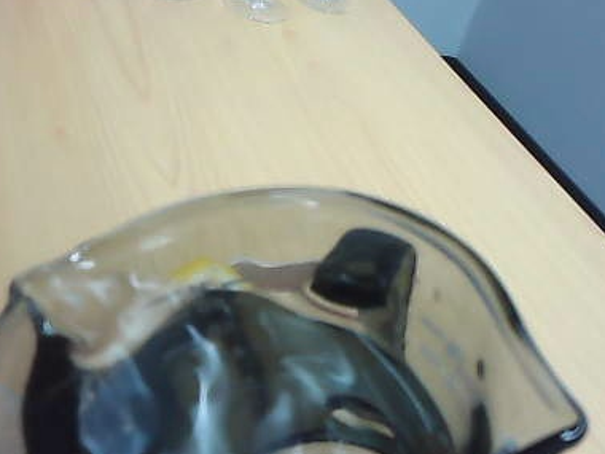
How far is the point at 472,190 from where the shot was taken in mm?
649

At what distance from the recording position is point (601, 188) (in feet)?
6.420

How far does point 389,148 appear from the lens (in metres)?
0.666

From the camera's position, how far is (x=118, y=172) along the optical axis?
0.540 m

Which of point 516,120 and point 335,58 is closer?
point 335,58

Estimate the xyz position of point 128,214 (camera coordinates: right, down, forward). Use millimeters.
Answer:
(-119, -9, 508)

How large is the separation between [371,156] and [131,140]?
0.685ft

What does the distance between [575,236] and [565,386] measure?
18.5cm

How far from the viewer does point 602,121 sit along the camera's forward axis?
1.939 metres

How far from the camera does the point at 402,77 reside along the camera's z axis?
0.787 m

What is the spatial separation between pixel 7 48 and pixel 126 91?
0.105 metres

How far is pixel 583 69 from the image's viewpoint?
2001 mm

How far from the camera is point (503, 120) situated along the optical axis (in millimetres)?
2329

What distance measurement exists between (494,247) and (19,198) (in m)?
0.360

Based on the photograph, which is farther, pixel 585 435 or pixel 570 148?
pixel 570 148

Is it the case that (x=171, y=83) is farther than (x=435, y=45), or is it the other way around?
(x=435, y=45)

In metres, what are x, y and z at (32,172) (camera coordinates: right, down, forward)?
(-0.186, -0.038, 0.517)
